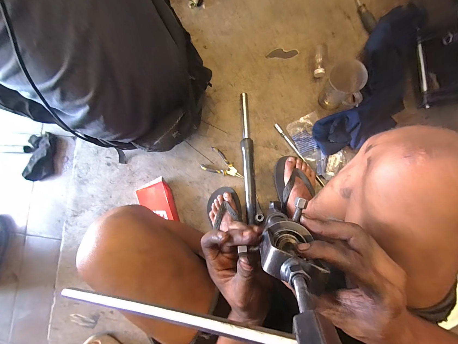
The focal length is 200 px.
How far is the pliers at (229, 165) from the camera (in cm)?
66.7
